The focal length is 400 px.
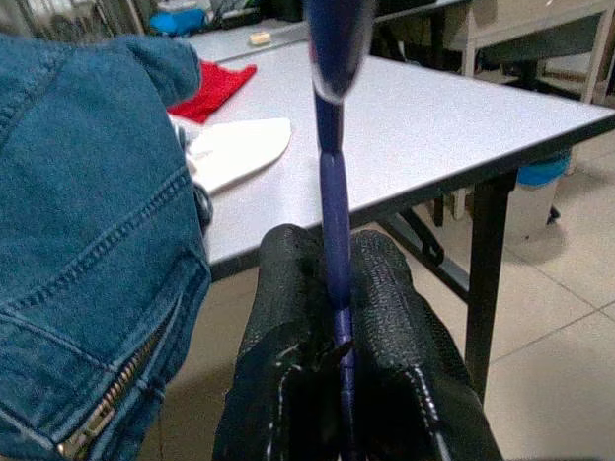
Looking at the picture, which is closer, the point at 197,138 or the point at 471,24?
the point at 197,138

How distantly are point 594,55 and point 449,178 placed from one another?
1261mm

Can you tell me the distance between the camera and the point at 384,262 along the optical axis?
0.076 m

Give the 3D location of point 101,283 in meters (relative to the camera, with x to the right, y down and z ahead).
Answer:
(-0.099, 0.025, 0.191)

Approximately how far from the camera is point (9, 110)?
0.227 m

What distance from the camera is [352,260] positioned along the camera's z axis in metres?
0.079

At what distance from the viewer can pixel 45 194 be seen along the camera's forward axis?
0.207 m

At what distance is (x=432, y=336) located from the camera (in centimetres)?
6.1

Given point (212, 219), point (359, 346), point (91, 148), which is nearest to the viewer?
point (359, 346)

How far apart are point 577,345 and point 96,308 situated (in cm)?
102.7

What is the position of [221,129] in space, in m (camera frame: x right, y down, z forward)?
(-0.094, -0.111, 0.437)

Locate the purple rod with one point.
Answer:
(333, 191)

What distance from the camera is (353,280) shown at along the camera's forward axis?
75mm

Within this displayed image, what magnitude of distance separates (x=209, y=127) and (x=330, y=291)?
41.7cm

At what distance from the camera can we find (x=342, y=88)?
6.3 centimetres

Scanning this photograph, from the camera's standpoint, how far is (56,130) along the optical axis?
0.743 feet

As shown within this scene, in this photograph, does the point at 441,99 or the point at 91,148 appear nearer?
the point at 91,148

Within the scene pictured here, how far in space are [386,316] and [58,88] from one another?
26.4cm
